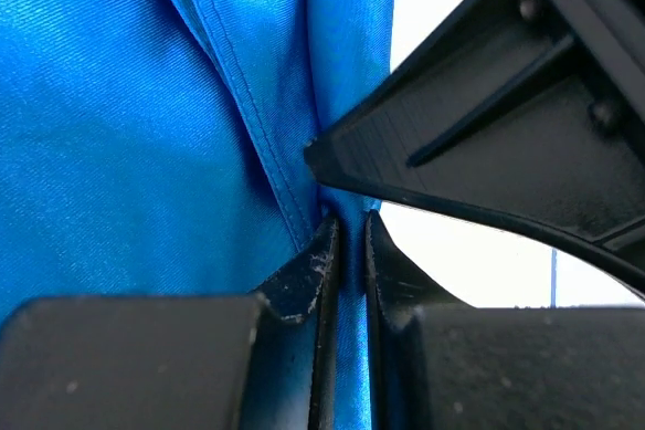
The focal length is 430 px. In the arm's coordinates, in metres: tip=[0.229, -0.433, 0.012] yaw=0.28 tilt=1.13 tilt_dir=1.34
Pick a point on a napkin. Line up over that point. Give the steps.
Napkin: at (138, 121)
Where the gripper would land: (349, 220)
Gap right in the image ≈ -0.063 m
Gap up in the image ≈ 0.031 m
Image right, in the arm's axes = (cos(yaw), sin(yaw)) = (cos(0.28), sin(0.28)) = (0.961, 0.276)
Image up, in the arm's axes = (-sin(yaw), cos(yaw)) = (-0.276, 0.961)
Move = gap right × image right + gap up × image up = -0.063 × (0.961, 0.276) + 0.031 × (-0.276, 0.961) = (-0.069, 0.012) m
Goal = tip + move = (0.229, -0.433) + (-0.069, 0.012) = (0.160, -0.421) m
Length of the move = √((-0.069)² + 0.012²) = 0.070 m
Lined up before moving (within 0.02 m)? 0.070 ≥ 0.02, so no
